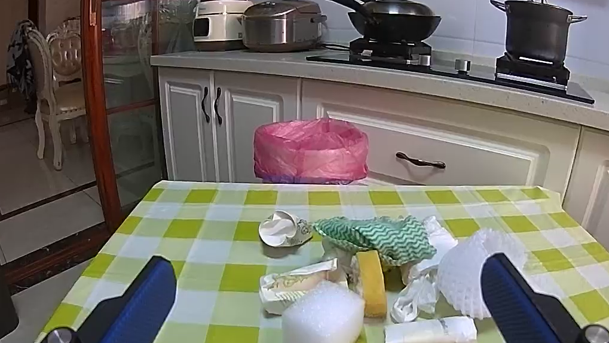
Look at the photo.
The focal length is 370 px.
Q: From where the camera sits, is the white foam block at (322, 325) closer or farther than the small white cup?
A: Closer.
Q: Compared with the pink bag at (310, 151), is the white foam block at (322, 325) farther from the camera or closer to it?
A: Closer.
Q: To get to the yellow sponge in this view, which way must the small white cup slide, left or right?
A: Right.
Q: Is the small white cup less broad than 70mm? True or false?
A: True.
